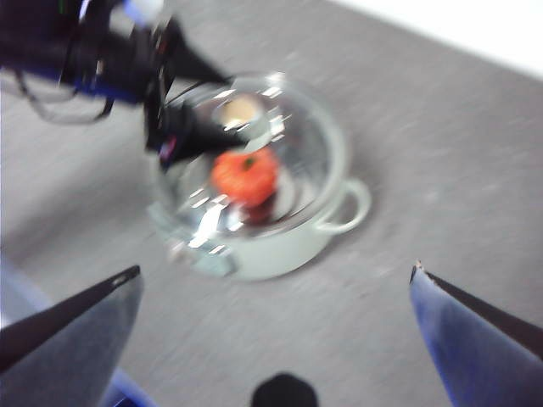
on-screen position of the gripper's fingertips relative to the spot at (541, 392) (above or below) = Above
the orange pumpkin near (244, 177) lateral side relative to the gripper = Left
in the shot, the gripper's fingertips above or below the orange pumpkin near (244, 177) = Below
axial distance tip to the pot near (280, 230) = 232 mm
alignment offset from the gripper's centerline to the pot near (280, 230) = 3 mm to the right / 93 mm down
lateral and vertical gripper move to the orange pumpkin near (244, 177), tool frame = 39 mm to the left / 66 mm down
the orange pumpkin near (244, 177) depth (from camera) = 458 mm
